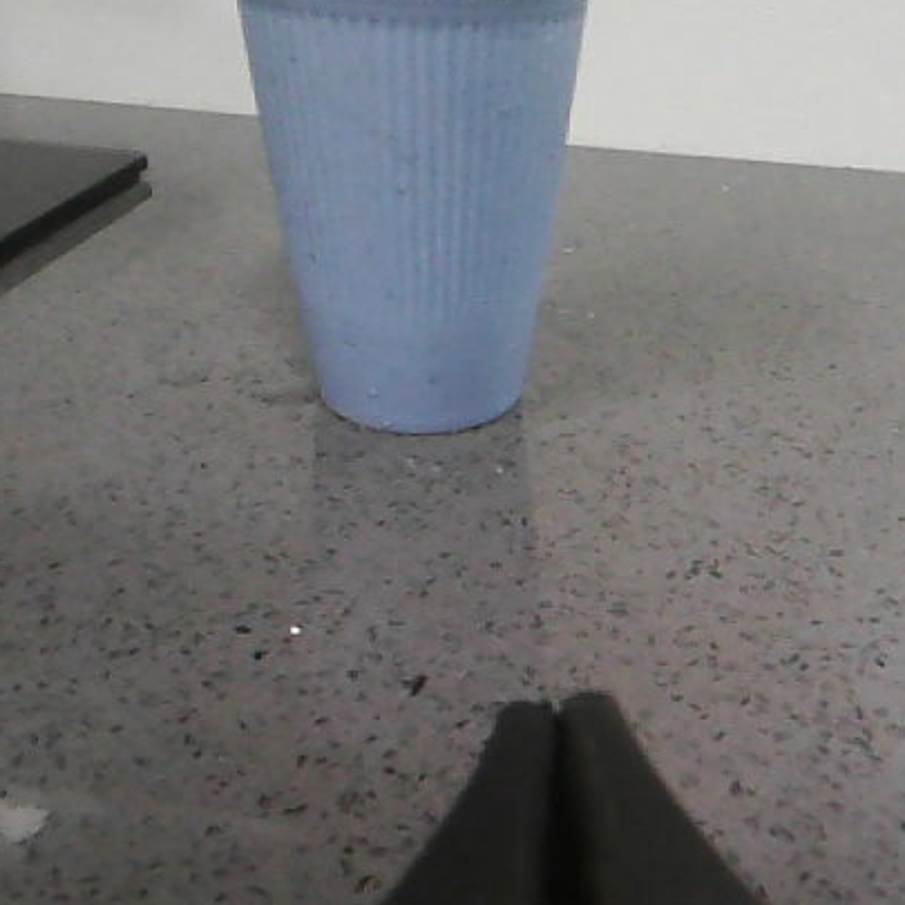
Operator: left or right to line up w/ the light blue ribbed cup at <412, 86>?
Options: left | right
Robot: left
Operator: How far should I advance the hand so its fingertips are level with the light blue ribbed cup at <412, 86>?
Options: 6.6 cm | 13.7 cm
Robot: 13.7 cm
